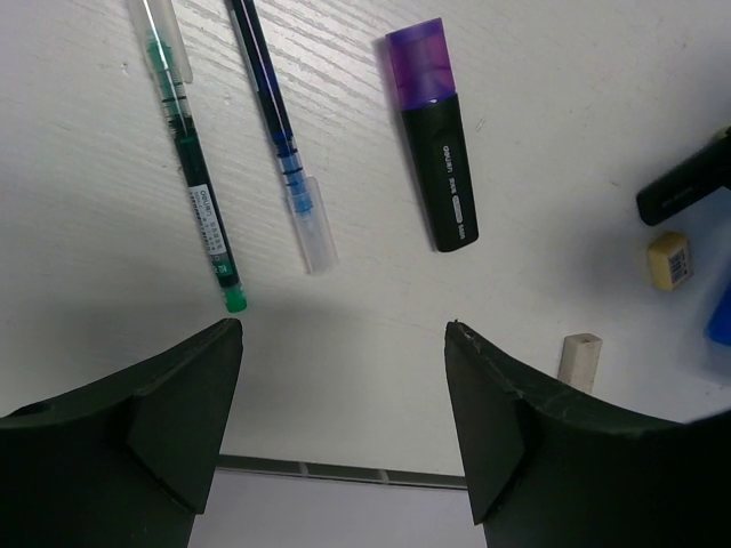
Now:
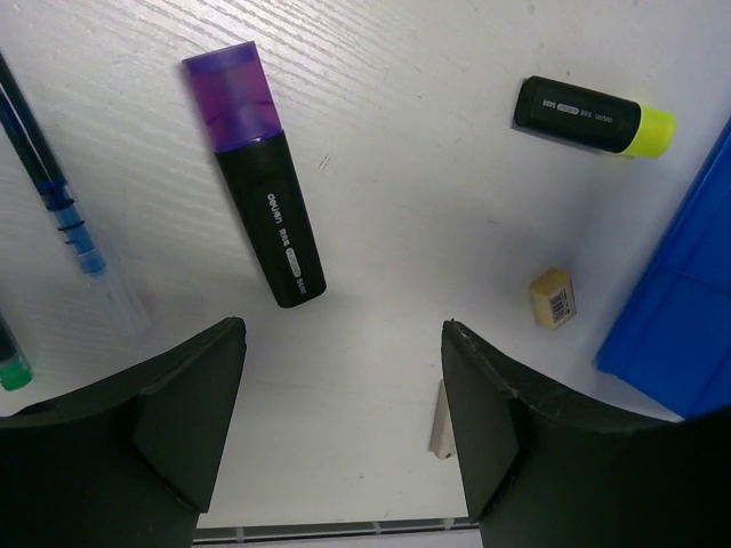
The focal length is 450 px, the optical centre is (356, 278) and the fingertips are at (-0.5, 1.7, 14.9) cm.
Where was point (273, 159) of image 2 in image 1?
[448, 117]
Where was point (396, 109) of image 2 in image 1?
[538, 79]
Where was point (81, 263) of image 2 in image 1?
[295, 202]
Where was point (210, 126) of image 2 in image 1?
[400, 88]
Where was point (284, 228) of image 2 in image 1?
[453, 178]
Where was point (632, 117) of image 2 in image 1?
out of view
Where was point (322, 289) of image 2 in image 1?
[476, 236]
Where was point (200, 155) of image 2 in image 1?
[386, 116]
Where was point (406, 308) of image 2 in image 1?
[538, 262]
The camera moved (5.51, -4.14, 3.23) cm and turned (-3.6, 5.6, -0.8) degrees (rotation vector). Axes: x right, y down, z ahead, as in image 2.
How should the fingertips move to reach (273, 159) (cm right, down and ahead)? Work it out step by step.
In image 1: (448, 117)
Lens distortion: small
With the camera's turn undone = (448, 117) rotated by (3.6, -5.6, 0.8) degrees = (407, 88)
Parallax in x = 407 - 273 = 134 px
Pixels from centre = 407 - 356 = 51 px
Depth = (focal length · move right - pixels from centre · move ahead) / parallax = (450 · 5.51 - 51 · 3.23) / 134 = (2479.5 - 164.73) / 134 = 2314.77 / 134 = 17.3 cm
Right of the camera = (x - centre x) · depth / focal length = (273 - 356) · 17.3 / 450 = -3.2 cm
Down from the camera = (y - centre y) · depth / focal length = (159 - 278) · 17.3 / 450 = -4.6 cm
From the fingertips = (right, down, depth) - fingertips = (-3.2, -4.6, 17.3) - (-0.5, 1.7, 14.9) = (-2.7, -6.3, 2.4) cm
If I closed now, would that point be between the fingertips? no
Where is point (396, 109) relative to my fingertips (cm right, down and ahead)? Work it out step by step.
In image 1: (538, 79)
Lens distortion: small
With the camera's turn undone = (538, 79) rotated by (3.6, -5.6, 0.8) degrees = (496, 54)
Parallax in x = 496 - 396 = 100 px
Pixels from centre = 496 - 356 = 140 px
Depth = (focal length · move right - pixels from centre · move ahead) / parallax = (450 · 5.51 - 140 · 3.23) / 100 = (2479.5 - 452.2) / 100 = 2027.3 / 100 = 20.3 cm
Right of the camera = (x - centre x) · depth / focal length = (396 - 356) · 20.3 / 450 = 1.8 cm
Down from the camera = (y - centre y) · depth / focal length = (109 - 278) · 20.3 / 450 = -7.6 cm
From the fingertips = (right, down, depth) - fingertips = (1.8, -7.6, 20.3) - (-0.5, 1.7, 14.9) = (2.3, -9.3, 5.4) cm
If I closed now, would that point be between the fingertips? no
